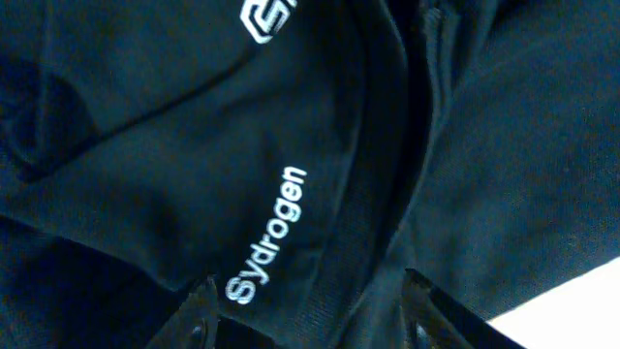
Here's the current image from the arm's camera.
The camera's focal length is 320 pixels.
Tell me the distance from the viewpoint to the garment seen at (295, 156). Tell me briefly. Measured from the camera, the garment is 11.6 cm away.
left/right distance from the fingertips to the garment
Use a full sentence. Measured sideways from the fingers, the position of the garment is 0.5 cm left.
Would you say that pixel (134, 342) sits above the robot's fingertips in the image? No.
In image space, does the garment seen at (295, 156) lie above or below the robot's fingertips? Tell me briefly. The garment seen at (295, 156) appears above the robot's fingertips in the picture.
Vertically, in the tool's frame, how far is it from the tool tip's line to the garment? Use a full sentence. The gripper's vertical error to the garment, expressed in its own frame, is 2.7 cm up.
